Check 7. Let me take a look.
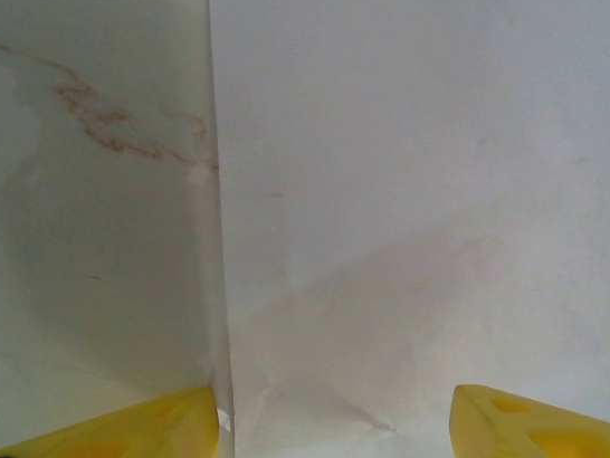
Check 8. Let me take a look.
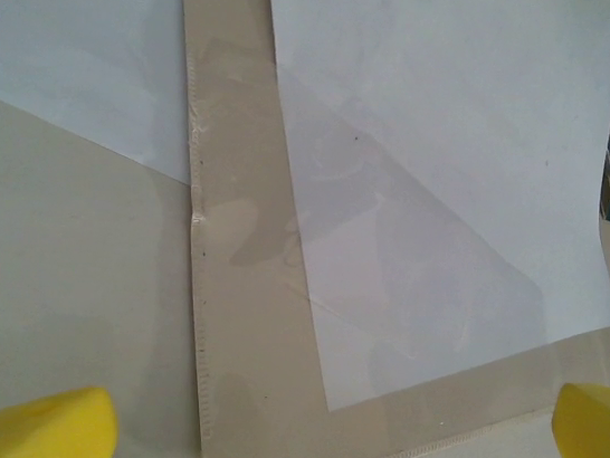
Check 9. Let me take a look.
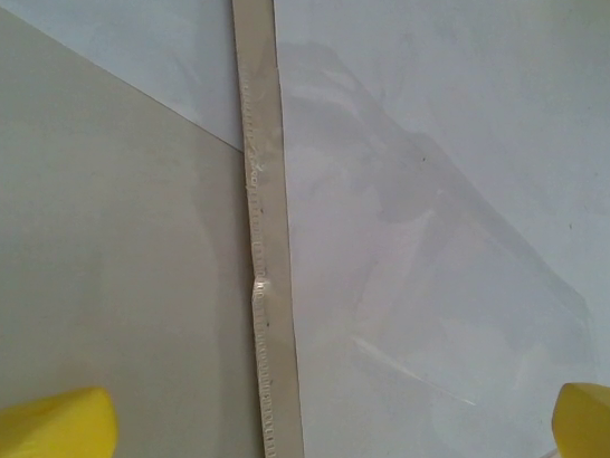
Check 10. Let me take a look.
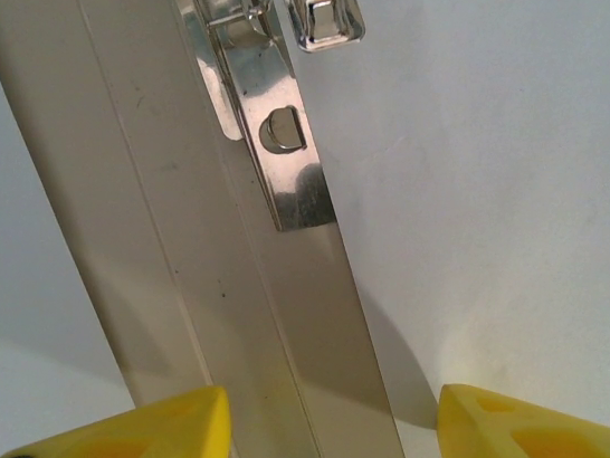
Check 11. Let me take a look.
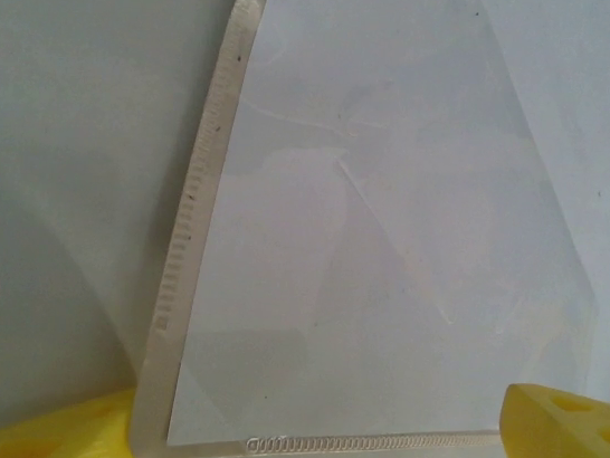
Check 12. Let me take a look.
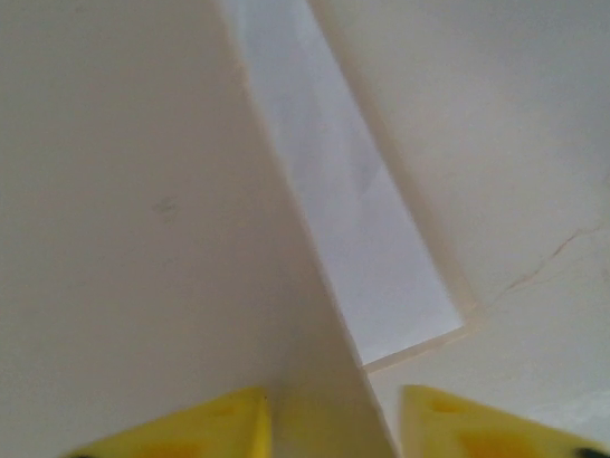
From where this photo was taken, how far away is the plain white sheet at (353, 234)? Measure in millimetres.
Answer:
191mm.
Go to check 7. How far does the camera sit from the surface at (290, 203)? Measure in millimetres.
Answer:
84mm.
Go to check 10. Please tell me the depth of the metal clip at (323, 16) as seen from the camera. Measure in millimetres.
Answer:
90mm.
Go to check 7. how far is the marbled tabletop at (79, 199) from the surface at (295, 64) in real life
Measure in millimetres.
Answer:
43mm.
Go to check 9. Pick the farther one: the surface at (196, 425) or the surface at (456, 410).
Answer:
The surface at (456, 410).
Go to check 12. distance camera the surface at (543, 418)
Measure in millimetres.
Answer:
172mm.
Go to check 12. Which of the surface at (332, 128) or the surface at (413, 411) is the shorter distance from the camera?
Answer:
The surface at (413, 411).
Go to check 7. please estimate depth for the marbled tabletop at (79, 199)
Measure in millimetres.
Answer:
72mm.
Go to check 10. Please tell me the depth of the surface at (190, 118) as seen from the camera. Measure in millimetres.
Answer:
97mm.
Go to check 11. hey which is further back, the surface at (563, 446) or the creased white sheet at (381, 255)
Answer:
The creased white sheet at (381, 255).
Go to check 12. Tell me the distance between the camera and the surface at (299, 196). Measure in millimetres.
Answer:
197mm.
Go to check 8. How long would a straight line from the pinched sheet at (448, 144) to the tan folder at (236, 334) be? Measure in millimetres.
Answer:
148mm.
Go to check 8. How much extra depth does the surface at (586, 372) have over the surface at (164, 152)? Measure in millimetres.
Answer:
85mm.
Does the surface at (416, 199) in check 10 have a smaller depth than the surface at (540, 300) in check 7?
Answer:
Yes.
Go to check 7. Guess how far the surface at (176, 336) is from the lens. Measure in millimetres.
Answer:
85mm.
